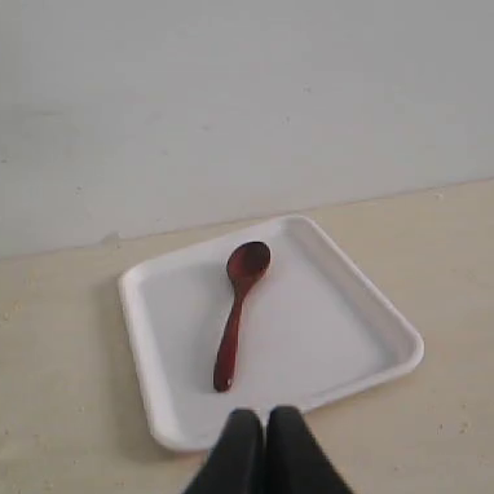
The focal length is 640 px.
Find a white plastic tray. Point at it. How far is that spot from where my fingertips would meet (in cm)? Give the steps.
Where the fingertips would meet: at (264, 453), depth ≈ 12.0 cm
White plastic tray: at (323, 339), depth ≈ 48.4 cm
Forward = object depth − fingertip depth = 48.4 − 12.0 = 36.4 cm
Right of the fingertips ≈ 4.4 cm
Down from the fingertips ≈ 1.0 cm
Total distance = √(forward² + right² + down²) = √(36.4² + 4.4² + 1.0²) = 36.7 cm
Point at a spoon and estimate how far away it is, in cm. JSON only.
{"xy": [248, 261], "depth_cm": 58.4}
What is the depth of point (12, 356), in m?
0.541
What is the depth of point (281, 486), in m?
0.090
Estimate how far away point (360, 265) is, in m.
0.563
